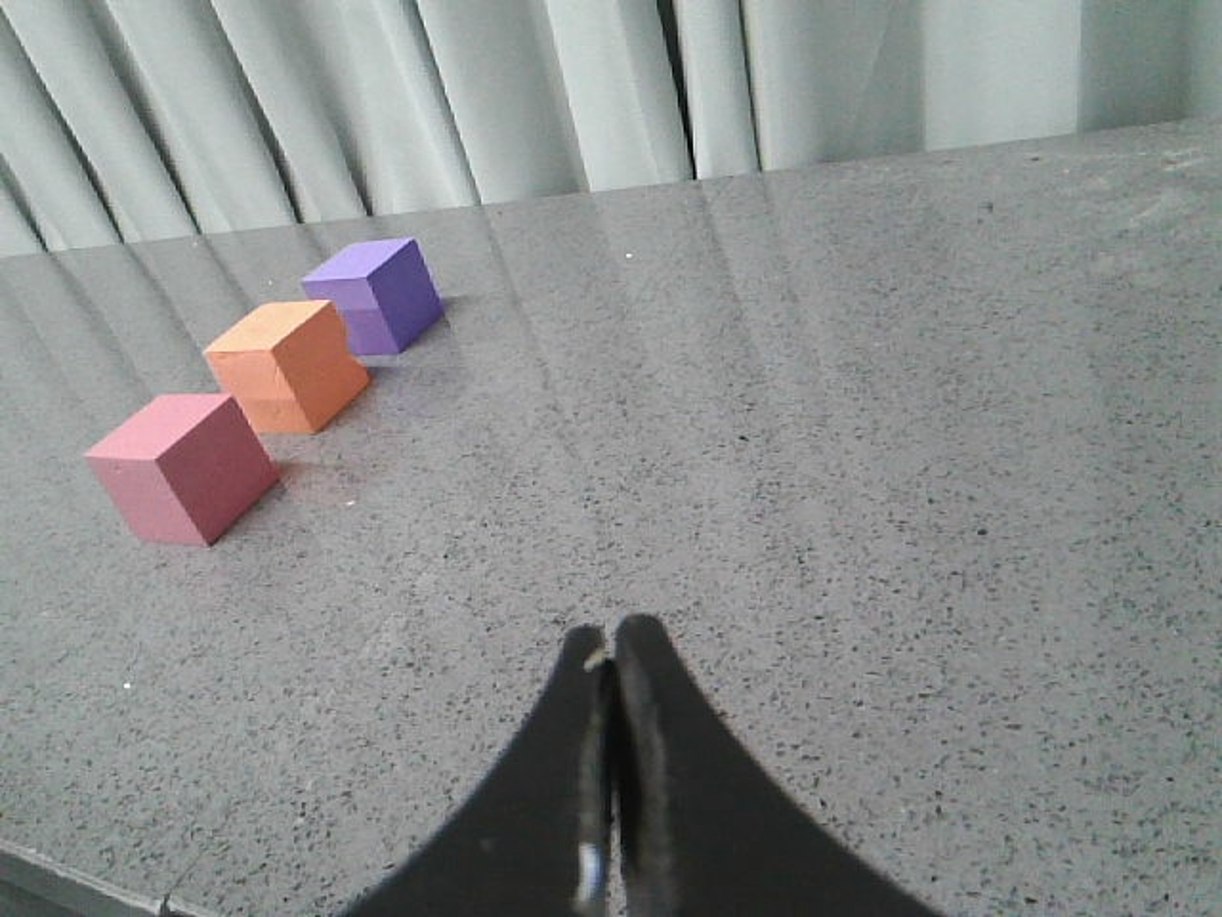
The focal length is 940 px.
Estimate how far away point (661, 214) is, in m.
0.727
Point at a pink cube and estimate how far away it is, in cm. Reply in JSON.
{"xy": [184, 467], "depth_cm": 48.2}
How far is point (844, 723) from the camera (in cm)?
30.7
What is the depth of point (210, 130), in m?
0.950
